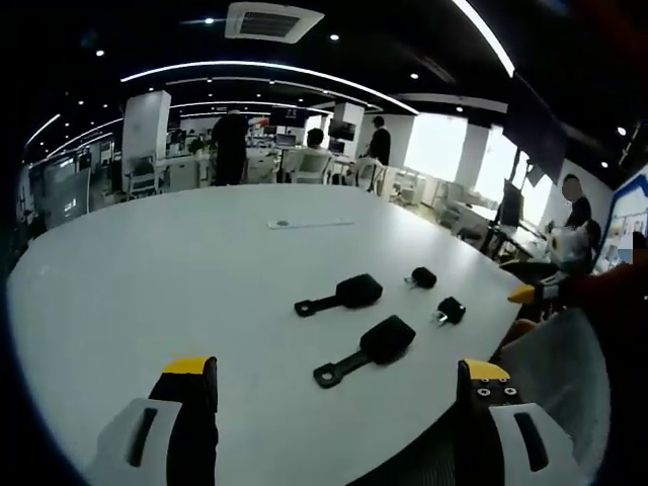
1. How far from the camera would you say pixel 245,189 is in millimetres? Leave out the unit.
997
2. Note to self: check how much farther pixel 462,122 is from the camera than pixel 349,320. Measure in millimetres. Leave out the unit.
3258
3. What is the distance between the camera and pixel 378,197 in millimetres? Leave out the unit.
1319
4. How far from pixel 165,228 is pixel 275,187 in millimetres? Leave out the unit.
693
